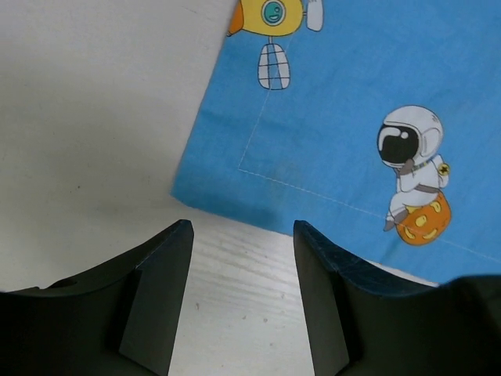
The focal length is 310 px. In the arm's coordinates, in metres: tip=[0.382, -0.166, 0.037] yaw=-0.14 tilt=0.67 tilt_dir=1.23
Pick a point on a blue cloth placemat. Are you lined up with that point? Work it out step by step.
Blue cloth placemat: pixel (355, 125)
Spot straight below the gripper: (237, 215)
Error right in the image ≈ 0.063 m
Error up in the image ≈ 0.047 m
Image right, in the arm's axes = (cos(yaw), sin(yaw)) = (cos(-0.14), sin(-0.14)) = (0.990, -0.140)
Image up, in the arm's axes = (-sin(yaw), cos(yaw)) = (0.140, 0.990)
Move = error right × image right + error up × image up = 0.063 × (0.990, -0.140) + 0.047 × (0.140, 0.990) = (0.069, 0.038) m
Target = tip + move = (0.382, -0.166) + (0.069, 0.038) = (0.451, -0.128) m
Distance to move = √(0.069² + 0.038²) = 0.079 m
Lined up (within 0.02 m)? 0.079 ≥ 0.02, so no
